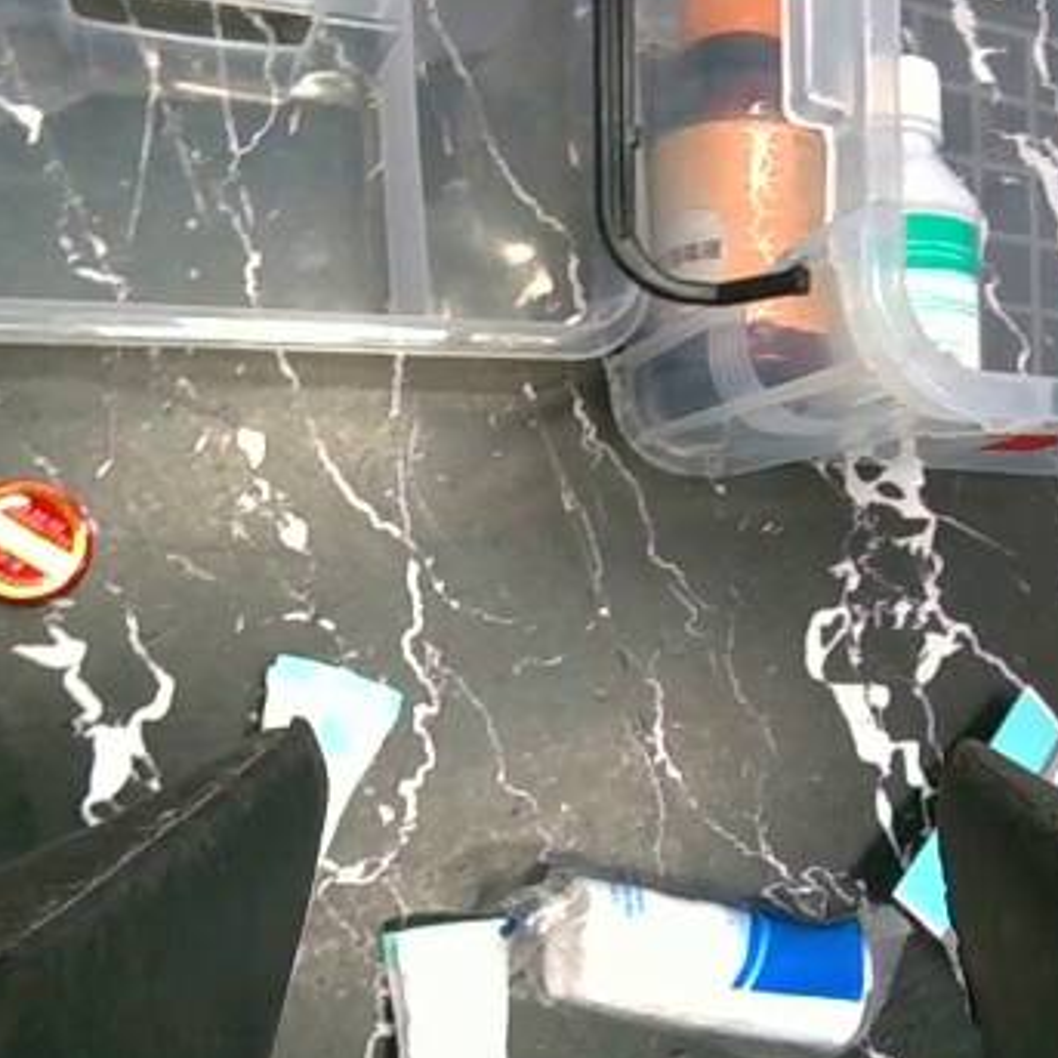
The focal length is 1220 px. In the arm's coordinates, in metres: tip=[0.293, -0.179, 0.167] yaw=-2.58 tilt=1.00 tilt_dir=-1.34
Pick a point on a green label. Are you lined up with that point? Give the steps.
Green label: pixel (945, 242)
Where the gripper would land if it went straight down: (352, 722)
Error right in the image ≈ 0.136 m
Error up in the image ≈ 0.120 m
Image right, in the arm's axes = (cos(yaw), sin(yaw)) = (cos(-2.58), sin(-2.58)) = (-0.846, -0.533)
Image up, in the arm's axes = (-sin(yaw), cos(yaw)) = (0.533, -0.846)
Move = error right * image right + error up * image up = 0.136 * (-0.846, -0.533) + 0.120 * (0.533, -0.846) = (-0.051, -0.174) m
Target = tip + move = (0.293, -0.179) + (-0.051, -0.174) = (0.242, -0.353) m
Length of the move = sqrt((-0.051)^2 + (-0.174)^2) = 0.181 m
Lined up (within 0.02 m)? 0.181 >= 0.02, so no
